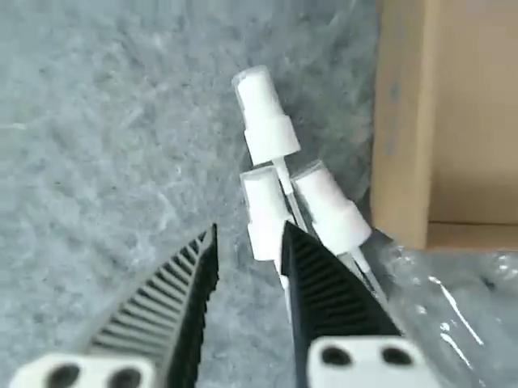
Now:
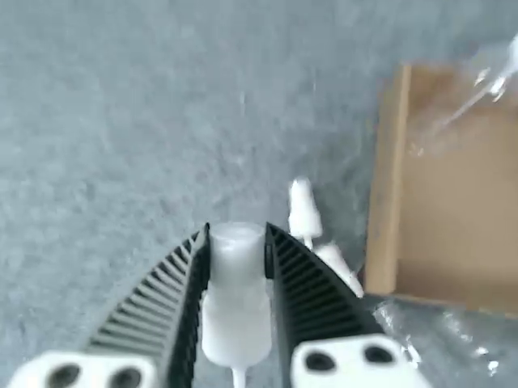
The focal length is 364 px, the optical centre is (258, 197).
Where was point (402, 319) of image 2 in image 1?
[424, 253]
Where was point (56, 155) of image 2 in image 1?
out of view
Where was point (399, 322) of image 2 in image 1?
[419, 257]
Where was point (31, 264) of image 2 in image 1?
out of view
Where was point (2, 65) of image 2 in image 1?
out of view
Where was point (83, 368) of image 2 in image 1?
on the gripper
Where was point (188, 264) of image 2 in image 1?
on the gripper
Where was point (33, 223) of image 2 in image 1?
out of view
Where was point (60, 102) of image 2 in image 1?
out of view
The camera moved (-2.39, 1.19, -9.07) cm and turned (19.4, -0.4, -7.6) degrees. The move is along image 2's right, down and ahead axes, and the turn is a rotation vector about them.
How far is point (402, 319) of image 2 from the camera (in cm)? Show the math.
In image 1: (424, 253)
Lens distortion: small
Without the rotation = (424, 253) rotated by (-19.4, 0.4, 7.6) degrees = (430, 418)
Parallax in y = 418 − 319 = 99 px
Pixels from centre = 418 − 197 = 221 px
Depth = (focal length × move down − pixels from centre × move ahead) ÷ parallax = (364 × 1.19 − 221 × (-9.07)) ÷ 99 = (433.16 − (-2004.47)) ÷ 99 = 2437.63 ÷ 99 = 24.6 cm
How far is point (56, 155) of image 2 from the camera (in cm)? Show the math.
In image 1: out of view, so can't triangulate
Depth by eye ≈ 28.6 cm
